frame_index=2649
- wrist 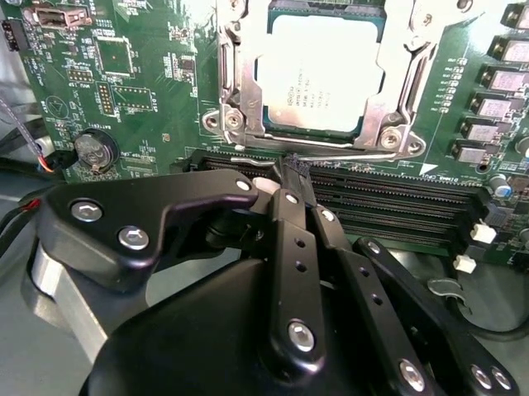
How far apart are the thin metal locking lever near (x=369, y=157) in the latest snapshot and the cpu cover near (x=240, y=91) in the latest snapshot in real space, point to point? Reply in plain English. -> It comes to 64 mm.
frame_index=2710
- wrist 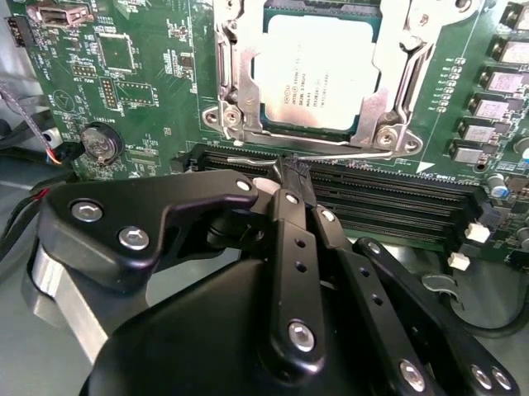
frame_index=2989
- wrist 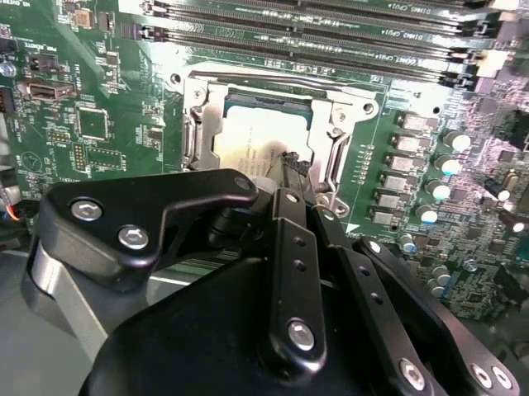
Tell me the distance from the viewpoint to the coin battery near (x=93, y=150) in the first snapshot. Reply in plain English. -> Its depth is about 173 mm.
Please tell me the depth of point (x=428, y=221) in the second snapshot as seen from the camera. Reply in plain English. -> That's 164 mm.
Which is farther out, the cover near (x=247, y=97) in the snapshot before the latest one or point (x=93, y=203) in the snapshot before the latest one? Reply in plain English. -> The cover near (x=247, y=97) in the snapshot before the latest one sits farther back.
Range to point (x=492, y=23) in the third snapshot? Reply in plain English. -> Estimated at 126 mm.
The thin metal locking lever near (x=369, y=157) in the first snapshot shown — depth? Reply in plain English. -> 149 mm, roughly.
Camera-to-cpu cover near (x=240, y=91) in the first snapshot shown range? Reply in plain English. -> Around 139 mm.
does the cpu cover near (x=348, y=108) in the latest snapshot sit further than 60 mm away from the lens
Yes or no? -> Yes.
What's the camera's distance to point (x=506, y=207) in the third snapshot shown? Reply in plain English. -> Looks like 171 mm.
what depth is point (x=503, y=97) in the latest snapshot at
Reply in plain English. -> The camera is 149 mm from point (x=503, y=97) in the latest snapshot.
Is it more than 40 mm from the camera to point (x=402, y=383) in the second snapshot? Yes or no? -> Yes.
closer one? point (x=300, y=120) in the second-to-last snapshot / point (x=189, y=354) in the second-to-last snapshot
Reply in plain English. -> Point (x=189, y=354) in the second-to-last snapshot is nearer the lens.
